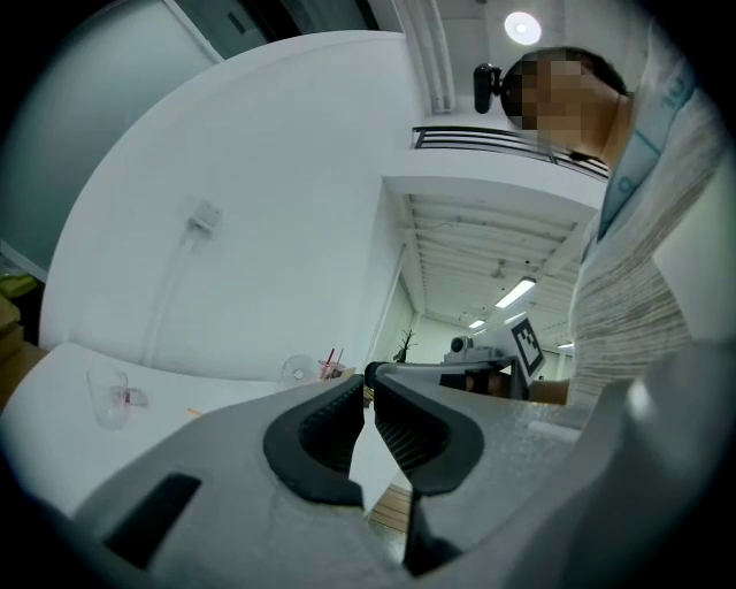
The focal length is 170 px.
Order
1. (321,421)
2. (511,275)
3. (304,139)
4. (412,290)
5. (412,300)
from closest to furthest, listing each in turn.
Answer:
1. (321,421)
2. (304,139)
3. (511,275)
4. (412,290)
5. (412,300)

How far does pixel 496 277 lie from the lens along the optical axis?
2.511 m

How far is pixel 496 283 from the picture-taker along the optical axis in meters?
2.754

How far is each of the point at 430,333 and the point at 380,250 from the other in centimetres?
382.7

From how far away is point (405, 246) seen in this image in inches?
96.64

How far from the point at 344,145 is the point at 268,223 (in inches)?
29.25

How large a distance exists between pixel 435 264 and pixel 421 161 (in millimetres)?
1978

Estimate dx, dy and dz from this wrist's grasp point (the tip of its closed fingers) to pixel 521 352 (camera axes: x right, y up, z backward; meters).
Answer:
(0.136, -0.004, -0.017)

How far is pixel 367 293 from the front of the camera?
170.4 cm

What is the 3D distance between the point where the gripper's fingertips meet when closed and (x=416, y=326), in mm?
5029

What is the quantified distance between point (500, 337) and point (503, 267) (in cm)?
294.8

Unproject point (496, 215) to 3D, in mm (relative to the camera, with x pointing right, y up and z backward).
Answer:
(1440, 852, -1605)

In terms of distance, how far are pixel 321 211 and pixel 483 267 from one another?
268.7cm

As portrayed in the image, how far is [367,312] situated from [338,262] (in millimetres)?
793

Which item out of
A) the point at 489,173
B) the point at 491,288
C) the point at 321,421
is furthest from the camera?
the point at 491,288

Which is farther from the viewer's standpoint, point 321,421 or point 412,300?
point 412,300

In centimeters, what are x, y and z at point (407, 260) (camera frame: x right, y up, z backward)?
(67.6, 52.7, -289.9)

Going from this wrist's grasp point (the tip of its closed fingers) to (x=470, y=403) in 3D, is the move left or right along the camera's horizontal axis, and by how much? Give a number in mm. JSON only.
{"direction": "right", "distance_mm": 34}

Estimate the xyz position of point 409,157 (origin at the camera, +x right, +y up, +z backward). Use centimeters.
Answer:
(39.8, 127.7, -138.7)

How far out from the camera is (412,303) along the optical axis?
4625mm

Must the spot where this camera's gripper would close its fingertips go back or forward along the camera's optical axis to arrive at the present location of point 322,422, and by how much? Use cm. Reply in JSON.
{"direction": "back", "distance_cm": 4.8}

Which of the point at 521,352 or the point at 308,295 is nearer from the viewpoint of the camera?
the point at 521,352

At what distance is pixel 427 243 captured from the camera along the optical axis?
257.1cm

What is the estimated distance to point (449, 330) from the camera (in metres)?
4.675

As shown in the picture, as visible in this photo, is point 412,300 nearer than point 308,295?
No

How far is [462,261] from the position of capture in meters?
2.627

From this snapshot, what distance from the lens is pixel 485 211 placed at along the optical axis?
162.2 cm
